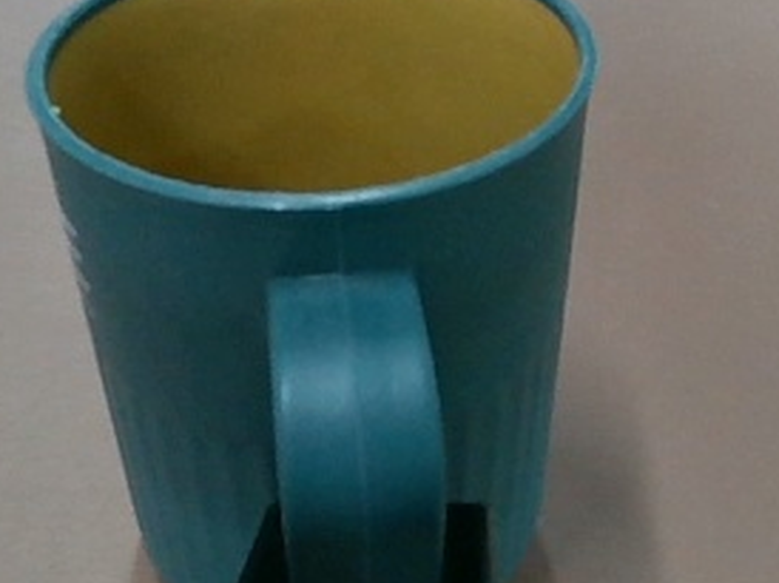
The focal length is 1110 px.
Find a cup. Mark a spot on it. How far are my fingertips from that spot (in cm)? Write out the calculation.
Where the fingertips would meet: pixel (374, 568), depth: about 16.4 cm
Cup: pixel (311, 140), depth: about 20.5 cm
Forward = object depth - fingertip depth = 20.5 - 16.4 = 4.1 cm
Right of the fingertips: about -1.4 cm
Down from the fingertips: about -6.4 cm
Straight-line distance = sqrt(forward^2 + right^2 + down^2) = sqrt(4.1^2 + (-1.4)^2 + (-6.4)^2) = 7.7 cm
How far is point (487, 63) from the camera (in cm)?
19.1
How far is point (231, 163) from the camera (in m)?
0.198
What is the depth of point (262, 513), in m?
0.157
